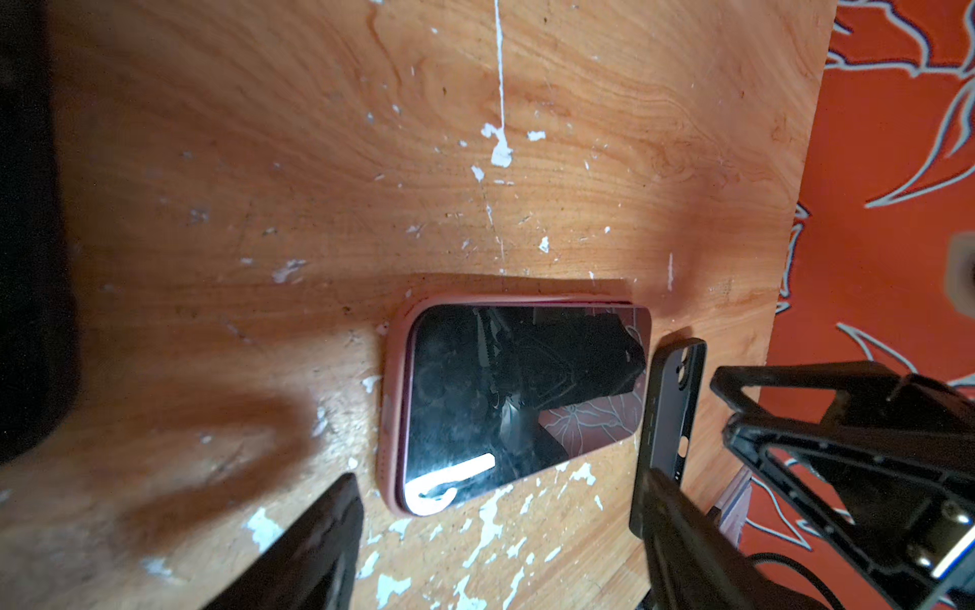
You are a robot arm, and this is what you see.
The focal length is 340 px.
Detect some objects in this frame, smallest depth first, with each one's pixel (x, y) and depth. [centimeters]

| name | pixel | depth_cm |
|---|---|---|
| pink smartphone | [483, 394] | 12.9 |
| black phone case | [676, 373] | 27.6 |

